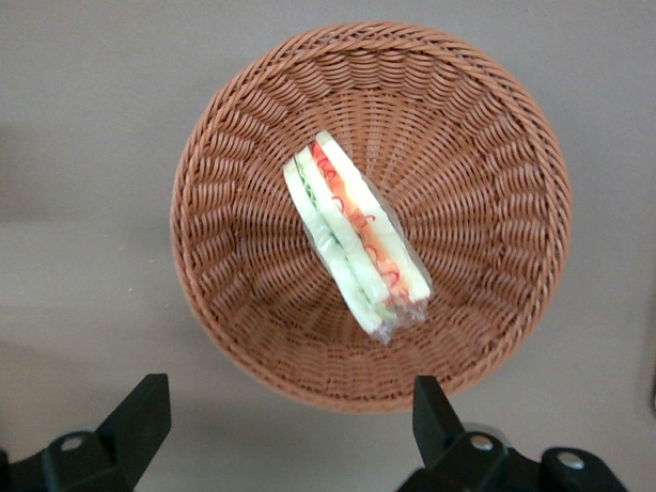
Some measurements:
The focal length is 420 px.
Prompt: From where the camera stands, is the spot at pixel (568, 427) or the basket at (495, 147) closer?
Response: The basket at (495, 147)

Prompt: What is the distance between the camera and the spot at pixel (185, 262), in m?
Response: 0.312 meters

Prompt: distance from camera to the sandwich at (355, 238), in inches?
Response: 10.1 inches

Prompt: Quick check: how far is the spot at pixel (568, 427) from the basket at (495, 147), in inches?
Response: 11.2 inches

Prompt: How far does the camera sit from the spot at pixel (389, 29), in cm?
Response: 26.8 centimeters

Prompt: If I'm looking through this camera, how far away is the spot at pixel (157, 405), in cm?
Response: 13.8 centimeters

